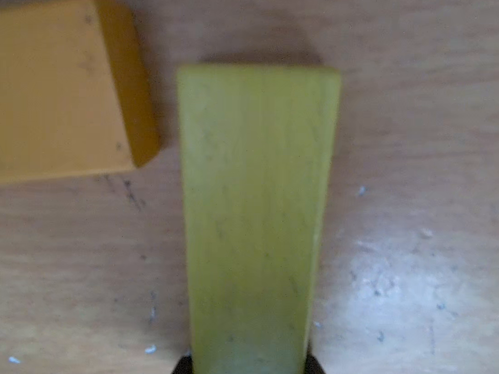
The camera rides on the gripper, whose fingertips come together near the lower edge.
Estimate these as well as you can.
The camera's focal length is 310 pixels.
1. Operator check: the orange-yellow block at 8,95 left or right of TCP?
Left
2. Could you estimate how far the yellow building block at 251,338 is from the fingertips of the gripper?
1.0 inches
